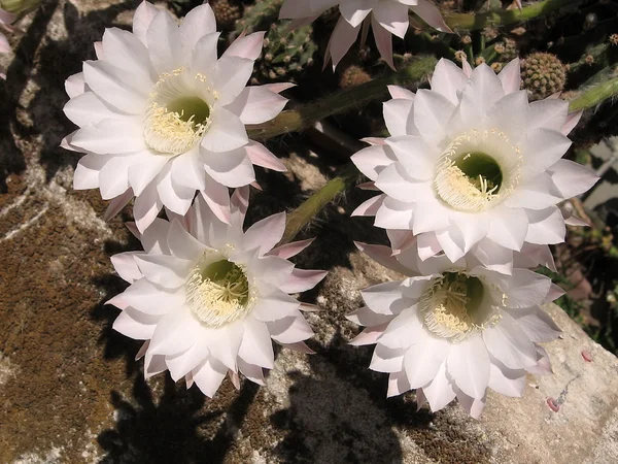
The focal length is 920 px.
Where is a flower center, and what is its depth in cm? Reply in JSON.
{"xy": [477, 170], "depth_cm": 39.8}
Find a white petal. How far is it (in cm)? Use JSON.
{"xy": [111, 136], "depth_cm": 38.1}
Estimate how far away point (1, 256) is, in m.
0.451
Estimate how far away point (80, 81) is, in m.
0.388
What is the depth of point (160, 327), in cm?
38.2
